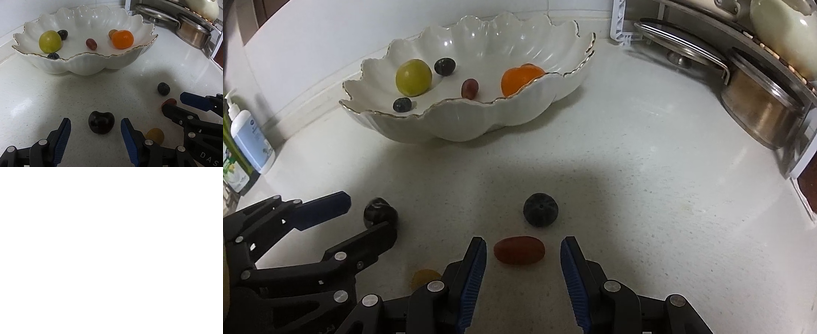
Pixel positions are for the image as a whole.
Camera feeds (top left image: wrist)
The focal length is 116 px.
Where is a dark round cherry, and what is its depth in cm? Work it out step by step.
Pixel: (101, 122)
Endpoints: (88, 121), (114, 124)
Apparent span = √((114 − 88)² + (124 − 121)²) = 26 px
Actual span ≈ 2.9 cm
Distance = focal length × actual span / apparent span = 116 × 2.9 / 26 = 12.9 cm
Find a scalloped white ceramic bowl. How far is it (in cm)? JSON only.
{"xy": [85, 61], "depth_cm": 11.8}
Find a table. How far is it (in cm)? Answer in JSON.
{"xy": [3, 106], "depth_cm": 15.1}
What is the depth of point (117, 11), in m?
0.262
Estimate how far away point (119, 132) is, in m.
0.133
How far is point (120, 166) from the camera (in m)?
0.107
